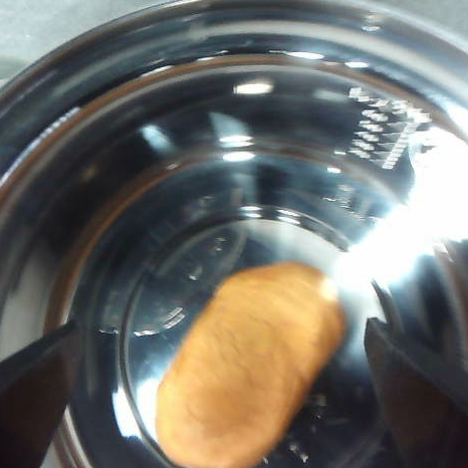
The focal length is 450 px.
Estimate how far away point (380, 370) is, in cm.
11.5
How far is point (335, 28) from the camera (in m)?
0.150
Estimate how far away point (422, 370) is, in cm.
9.6
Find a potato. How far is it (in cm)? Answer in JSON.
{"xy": [249, 360], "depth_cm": 15.5}
